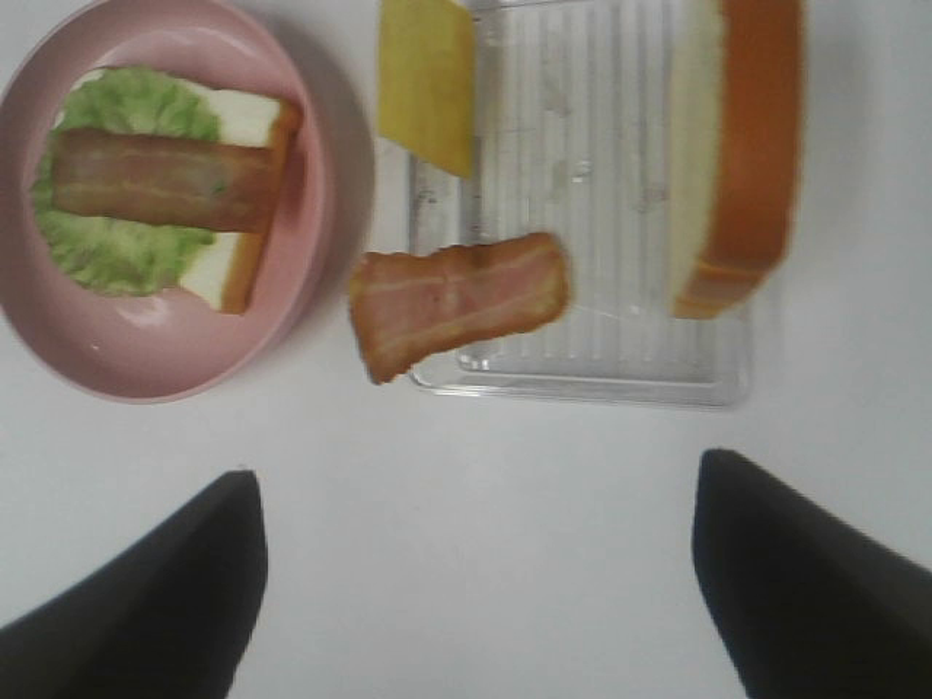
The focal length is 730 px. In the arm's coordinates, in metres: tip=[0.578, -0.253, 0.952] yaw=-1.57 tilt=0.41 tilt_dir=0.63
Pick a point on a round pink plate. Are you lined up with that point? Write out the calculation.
Round pink plate: pixel (156, 348)
Spot straight below the gripper: (573, 376)
Offset right in the picture ≈ -0.217 m
Offset up in the picture ≈ 0.008 m
Picture right, in the arm's axes = (cos(yaw), sin(yaw)) = (cos(-1.57), sin(-1.57)) = (0.001, -1.000)
Picture up, in the arm's axes = (-sin(yaw), cos(yaw)) = (1.000, 0.001)
Move = offset right × picture right + offset up × picture up = -0.217 × (0.001, -1.000) + 0.008 × (1.000, 0.001) = (0.008, 0.217) m
New position = tip + move = (0.578, -0.253) + (0.008, 0.217) = (0.586, -0.036) m
Length of the move = √(0.008² + 0.217²) = 0.217 m
Lined up (within 0.02 m)? 0.217 ≥ 0.02, so no
